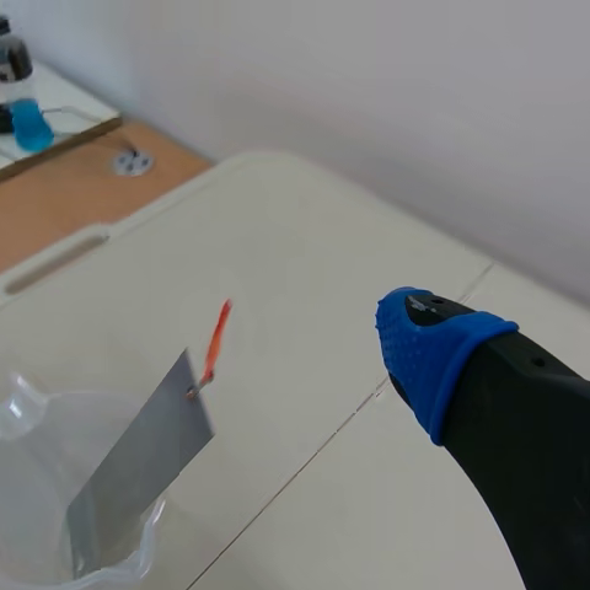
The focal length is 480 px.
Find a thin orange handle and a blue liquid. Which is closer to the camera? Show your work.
Thin orange handle: pixel (214, 349), depth: about 35.4 cm
Blue liquid: pixel (35, 135), depth: about 89.1 cm
Comparison: 35.4 < 89.1
Answer: thin orange handle
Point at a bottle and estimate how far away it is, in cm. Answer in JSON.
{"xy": [10, 64], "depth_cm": 77.9}
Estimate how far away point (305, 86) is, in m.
0.635
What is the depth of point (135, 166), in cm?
88.0
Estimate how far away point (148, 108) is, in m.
0.932
